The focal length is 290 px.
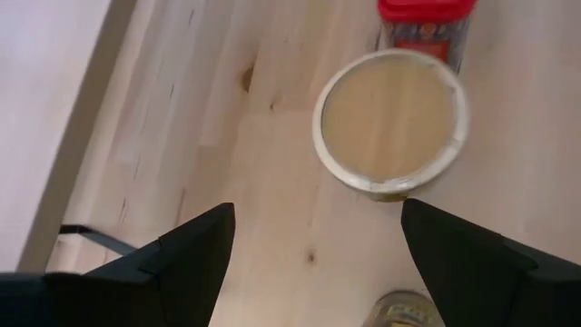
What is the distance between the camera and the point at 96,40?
138 mm

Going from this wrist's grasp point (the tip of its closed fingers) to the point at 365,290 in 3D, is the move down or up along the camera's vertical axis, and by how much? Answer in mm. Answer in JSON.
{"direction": "down", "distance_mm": 67}

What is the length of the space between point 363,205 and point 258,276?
10.2cm

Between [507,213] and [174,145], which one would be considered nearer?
[507,213]

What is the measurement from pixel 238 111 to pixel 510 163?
0.719 feet

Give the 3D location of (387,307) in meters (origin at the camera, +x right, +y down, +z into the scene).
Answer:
(0.062, 0.093, 0.192)

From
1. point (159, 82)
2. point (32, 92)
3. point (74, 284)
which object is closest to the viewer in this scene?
point (74, 284)

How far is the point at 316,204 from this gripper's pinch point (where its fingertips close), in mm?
121

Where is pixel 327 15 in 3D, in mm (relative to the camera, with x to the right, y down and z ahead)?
(31, -136, 264)

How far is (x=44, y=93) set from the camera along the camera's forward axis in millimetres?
145

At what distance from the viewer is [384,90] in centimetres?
11.7

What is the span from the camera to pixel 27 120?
146mm

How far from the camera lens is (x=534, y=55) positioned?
193 mm

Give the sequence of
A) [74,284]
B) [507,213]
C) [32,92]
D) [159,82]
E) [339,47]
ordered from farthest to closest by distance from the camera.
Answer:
[159,82] > [339,47] > [507,213] > [32,92] > [74,284]

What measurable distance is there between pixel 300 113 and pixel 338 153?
0.143 meters

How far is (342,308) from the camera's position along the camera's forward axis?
0.206 metres

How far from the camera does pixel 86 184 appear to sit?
0.349 m

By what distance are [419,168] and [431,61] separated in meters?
0.042

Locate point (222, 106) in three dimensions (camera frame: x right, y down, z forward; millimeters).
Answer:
(-69, -59, 289)

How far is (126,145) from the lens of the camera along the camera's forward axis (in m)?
0.334

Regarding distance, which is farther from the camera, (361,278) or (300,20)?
(300,20)

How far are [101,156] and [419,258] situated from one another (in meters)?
0.374

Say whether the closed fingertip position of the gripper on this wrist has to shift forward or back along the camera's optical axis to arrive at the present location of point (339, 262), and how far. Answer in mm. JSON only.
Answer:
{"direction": "forward", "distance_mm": 104}

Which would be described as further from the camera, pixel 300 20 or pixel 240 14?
pixel 240 14

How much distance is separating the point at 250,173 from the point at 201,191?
0.055 metres

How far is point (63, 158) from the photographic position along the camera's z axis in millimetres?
133

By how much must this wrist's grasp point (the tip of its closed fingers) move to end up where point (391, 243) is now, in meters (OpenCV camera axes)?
(0.058, 0.035, 0.094)
